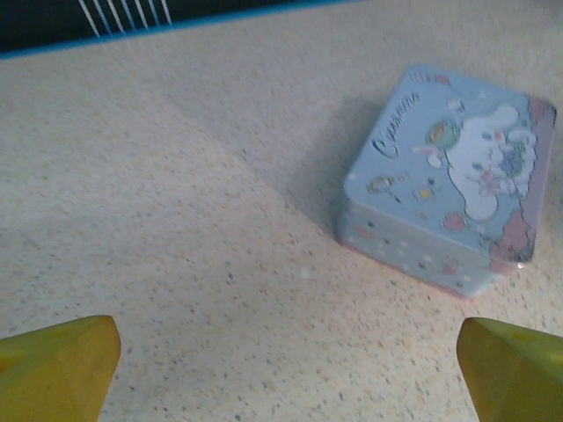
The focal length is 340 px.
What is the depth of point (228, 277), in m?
0.291
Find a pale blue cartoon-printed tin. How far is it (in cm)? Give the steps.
Location: (444, 185)
Opposite edges: (360, 152), (540, 210)
Apparent size = sqrt((540 - 360)^2 + (210 - 152)^2) = 189 px
Physical size ≈ 12.7 cm
Depth = focal length * physical size / apparent size = 340 * 12.7 / 189 = 22.8 cm
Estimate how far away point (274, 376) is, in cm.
24.8
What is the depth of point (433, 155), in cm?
25.9
